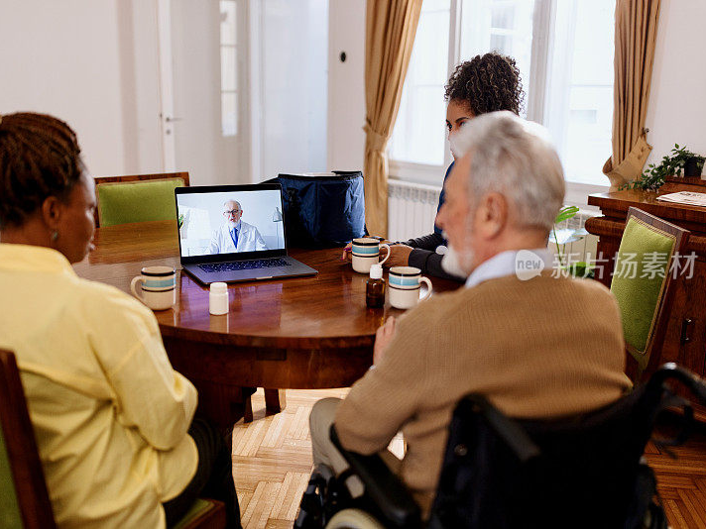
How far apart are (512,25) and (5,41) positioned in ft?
9.96

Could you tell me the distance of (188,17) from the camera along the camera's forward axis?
4940 mm

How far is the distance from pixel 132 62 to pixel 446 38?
2183 mm

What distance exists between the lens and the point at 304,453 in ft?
8.56

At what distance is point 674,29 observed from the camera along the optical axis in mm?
3154

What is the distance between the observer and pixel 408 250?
7.77ft

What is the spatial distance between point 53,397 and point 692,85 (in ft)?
9.95

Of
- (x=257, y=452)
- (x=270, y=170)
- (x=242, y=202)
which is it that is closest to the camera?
(x=242, y=202)

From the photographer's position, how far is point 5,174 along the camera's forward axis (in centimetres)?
116

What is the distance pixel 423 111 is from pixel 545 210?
3615 mm

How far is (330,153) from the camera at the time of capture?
527 cm

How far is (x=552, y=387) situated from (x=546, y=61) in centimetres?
310

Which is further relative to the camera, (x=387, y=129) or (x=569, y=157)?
(x=387, y=129)

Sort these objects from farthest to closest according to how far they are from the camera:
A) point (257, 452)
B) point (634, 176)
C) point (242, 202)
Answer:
point (634, 176) → point (257, 452) → point (242, 202)

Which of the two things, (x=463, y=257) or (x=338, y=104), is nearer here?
(x=463, y=257)

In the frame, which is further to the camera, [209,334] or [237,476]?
[237,476]

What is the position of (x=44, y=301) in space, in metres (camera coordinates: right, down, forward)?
(-0.49, 0.06, 1.09)

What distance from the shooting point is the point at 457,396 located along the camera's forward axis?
1.03 meters

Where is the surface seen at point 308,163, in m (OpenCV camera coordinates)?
(-0.37, -0.84, 5.76)

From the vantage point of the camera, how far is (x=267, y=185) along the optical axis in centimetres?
209

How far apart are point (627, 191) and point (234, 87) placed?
3.33 m

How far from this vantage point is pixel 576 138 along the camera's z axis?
3748 mm

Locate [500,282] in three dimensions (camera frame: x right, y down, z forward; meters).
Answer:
(0.23, 0.03, 1.07)
